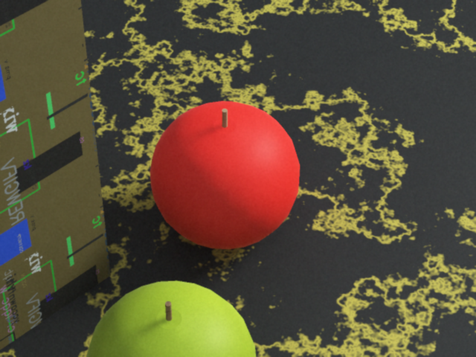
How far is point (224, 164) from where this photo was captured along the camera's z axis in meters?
0.61

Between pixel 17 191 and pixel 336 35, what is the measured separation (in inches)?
10.77

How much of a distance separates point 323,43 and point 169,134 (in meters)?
0.17

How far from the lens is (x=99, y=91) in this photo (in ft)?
2.40

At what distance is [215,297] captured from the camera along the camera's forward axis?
0.56m

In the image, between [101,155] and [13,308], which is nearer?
[13,308]

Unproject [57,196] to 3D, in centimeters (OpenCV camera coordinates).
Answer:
(-7.9, 0.8, 57.7)

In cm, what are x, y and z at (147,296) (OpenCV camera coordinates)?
(-3.8, 5.0, 55.3)

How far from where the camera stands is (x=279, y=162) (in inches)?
24.35

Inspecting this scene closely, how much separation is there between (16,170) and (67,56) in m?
0.06

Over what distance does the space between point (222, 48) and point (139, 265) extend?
0.17 m

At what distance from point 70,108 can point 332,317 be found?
0.17 m

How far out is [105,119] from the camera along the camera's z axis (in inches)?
28.25

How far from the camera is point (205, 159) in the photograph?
2.001 feet

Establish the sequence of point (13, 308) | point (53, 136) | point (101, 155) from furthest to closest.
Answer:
1. point (101, 155)
2. point (13, 308)
3. point (53, 136)

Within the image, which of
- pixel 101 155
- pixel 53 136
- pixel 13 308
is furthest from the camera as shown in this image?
pixel 101 155

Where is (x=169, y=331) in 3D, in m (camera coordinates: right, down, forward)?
(-0.028, 0.063, 0.538)

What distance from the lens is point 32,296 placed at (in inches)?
23.85

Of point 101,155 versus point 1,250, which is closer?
point 1,250

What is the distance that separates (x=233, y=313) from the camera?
559mm

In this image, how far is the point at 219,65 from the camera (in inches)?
29.44

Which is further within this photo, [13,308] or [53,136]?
[13,308]

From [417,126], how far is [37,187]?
0.789ft
